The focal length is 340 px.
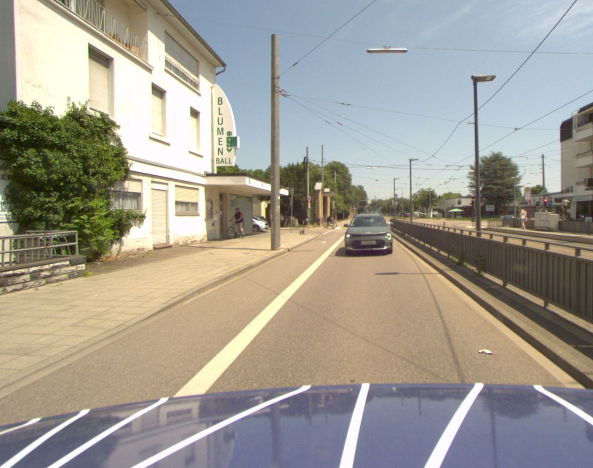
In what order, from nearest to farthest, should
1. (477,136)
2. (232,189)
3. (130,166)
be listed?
1. (477,136)
2. (130,166)
3. (232,189)

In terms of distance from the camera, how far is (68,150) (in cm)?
1028

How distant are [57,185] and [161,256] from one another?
4.49 meters

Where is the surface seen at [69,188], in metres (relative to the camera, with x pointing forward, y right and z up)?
(10.21, -5.69, 1.24)

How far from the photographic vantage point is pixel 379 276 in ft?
28.8

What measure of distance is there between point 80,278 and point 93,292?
1121mm

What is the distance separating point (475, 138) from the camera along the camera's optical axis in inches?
277

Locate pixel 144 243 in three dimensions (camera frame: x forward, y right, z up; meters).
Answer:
(14.22, -5.45, -0.32)

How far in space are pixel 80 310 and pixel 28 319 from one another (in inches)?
25.0

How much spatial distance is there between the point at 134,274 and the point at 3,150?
12.8 feet

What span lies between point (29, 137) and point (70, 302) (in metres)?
4.54

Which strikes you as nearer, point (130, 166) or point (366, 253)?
point (366, 253)

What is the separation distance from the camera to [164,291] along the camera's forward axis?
7.99 metres

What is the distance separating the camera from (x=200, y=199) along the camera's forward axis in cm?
1843

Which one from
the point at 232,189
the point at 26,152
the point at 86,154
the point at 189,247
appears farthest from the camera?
the point at 232,189

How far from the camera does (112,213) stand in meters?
12.9

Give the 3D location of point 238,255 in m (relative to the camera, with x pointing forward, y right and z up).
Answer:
(14.20, -2.08, -0.81)

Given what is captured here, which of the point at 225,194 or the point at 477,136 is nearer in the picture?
the point at 477,136

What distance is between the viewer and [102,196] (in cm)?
1170

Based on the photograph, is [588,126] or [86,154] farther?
[588,126]

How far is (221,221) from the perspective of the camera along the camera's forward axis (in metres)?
21.6

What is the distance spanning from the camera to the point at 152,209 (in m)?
14.8

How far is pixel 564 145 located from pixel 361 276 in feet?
131
